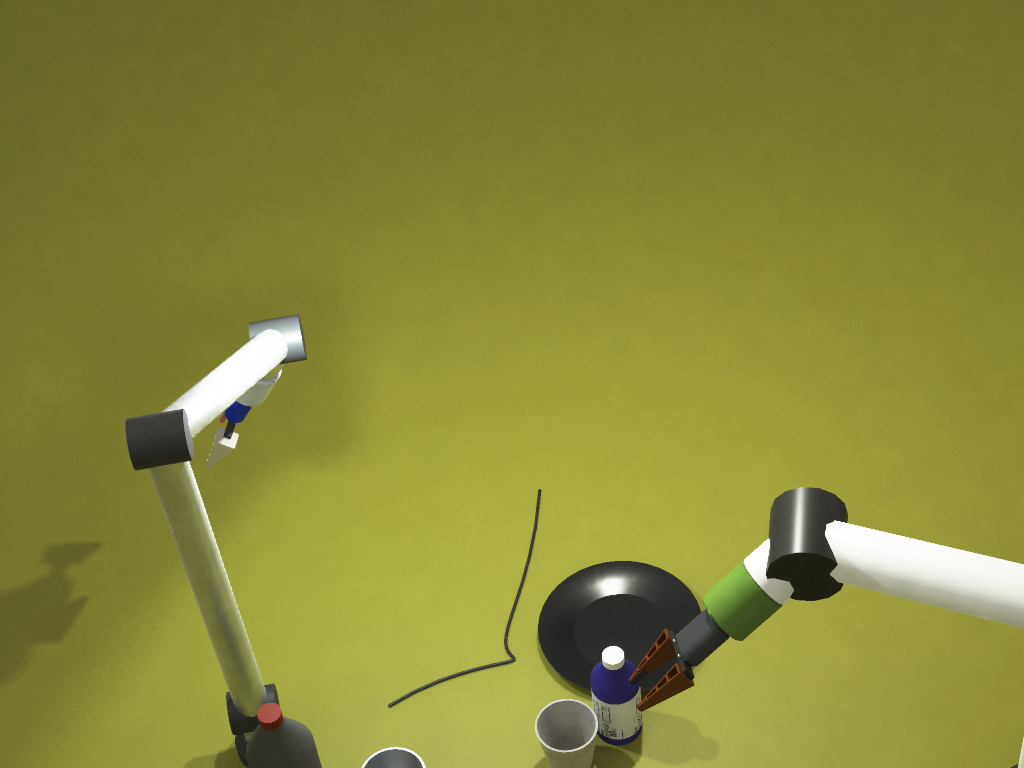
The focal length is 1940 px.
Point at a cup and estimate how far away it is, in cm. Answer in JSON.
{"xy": [567, 733], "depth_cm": 269.1}
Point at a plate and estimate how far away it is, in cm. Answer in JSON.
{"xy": [612, 617], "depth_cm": 284.5}
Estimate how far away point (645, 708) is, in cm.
234.2
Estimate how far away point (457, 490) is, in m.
3.05
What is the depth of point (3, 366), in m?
3.33
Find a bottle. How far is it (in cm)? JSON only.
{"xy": [616, 698], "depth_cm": 261.5}
